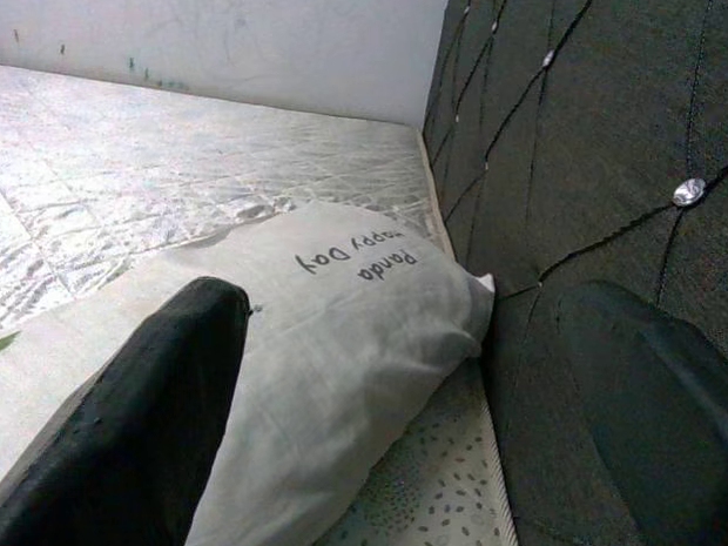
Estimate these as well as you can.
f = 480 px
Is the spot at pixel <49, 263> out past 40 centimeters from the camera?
yes

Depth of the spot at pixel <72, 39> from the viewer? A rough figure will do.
approximately 130 centimeters

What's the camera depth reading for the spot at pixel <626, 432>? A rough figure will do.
approximately 8 centimeters

